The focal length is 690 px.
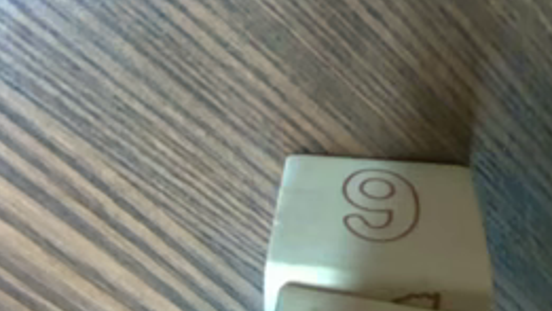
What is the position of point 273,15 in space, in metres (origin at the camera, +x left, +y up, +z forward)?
(0.000, 0.020, 0.102)

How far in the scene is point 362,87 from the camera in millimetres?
106

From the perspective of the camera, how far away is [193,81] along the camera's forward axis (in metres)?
0.109

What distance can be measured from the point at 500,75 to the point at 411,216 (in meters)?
0.026

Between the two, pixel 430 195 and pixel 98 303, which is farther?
pixel 98 303

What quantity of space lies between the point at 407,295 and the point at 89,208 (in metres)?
0.064

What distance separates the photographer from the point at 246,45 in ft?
0.344

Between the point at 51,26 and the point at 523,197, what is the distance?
3.13 inches

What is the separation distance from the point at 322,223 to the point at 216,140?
2.7 cm

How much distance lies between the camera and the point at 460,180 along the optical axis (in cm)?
10.6

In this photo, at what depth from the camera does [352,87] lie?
10.6 centimetres

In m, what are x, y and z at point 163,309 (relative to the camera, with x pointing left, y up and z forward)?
(0.021, -0.030, 0.137)

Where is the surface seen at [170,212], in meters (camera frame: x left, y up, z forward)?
(0.018, -0.010, 0.124)

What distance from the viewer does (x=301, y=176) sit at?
108 millimetres

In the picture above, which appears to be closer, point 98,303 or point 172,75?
point 172,75

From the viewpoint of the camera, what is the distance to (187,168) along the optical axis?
0.118 metres

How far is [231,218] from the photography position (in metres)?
0.123

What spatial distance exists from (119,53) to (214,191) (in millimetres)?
28

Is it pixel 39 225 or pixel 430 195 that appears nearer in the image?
pixel 430 195

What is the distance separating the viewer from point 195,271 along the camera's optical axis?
13.1 cm

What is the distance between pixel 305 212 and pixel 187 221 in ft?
0.104
